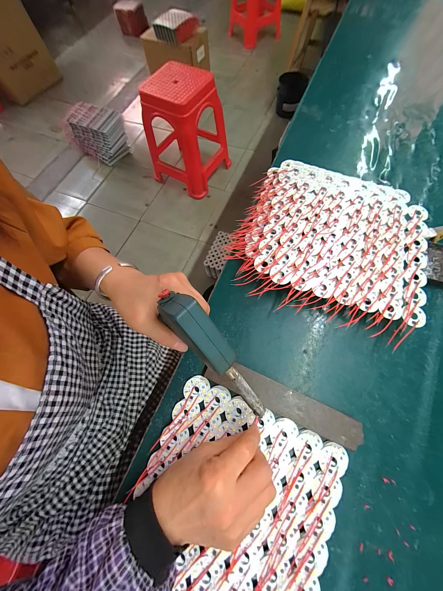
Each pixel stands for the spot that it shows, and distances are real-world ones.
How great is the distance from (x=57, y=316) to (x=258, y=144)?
4.815 ft

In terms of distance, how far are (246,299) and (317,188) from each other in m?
0.231

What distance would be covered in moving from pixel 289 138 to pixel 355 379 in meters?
0.484

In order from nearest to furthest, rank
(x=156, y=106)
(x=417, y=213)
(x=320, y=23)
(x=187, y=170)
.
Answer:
(x=417, y=213), (x=156, y=106), (x=187, y=170), (x=320, y=23)

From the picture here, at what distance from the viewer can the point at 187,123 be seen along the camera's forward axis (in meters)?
0.902

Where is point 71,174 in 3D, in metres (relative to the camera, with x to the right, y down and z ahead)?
(-0.975, -0.789, 1.375)

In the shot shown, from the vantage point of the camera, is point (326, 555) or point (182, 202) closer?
point (326, 555)

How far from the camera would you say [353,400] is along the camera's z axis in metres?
0.279

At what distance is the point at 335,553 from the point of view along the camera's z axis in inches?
9.04

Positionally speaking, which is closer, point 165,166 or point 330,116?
point 330,116

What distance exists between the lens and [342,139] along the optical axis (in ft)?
1.452

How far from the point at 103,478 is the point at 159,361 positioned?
0.185 meters

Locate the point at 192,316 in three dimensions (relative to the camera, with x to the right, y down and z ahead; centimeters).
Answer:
(-2.6, 1.9, 18.9)

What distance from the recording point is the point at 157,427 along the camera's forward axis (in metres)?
0.276

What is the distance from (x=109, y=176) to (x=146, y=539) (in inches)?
62.80

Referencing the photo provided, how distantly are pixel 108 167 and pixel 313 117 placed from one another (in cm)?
130.5

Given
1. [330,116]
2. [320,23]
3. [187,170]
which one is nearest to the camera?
[330,116]

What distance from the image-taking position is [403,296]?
0.294 metres

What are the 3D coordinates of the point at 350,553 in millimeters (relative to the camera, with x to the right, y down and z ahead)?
(140, 280, 229)

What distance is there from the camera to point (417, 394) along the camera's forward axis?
277mm

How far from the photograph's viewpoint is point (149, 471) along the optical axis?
0.825 feet

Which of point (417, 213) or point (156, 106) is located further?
point (156, 106)

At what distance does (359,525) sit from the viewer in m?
0.236
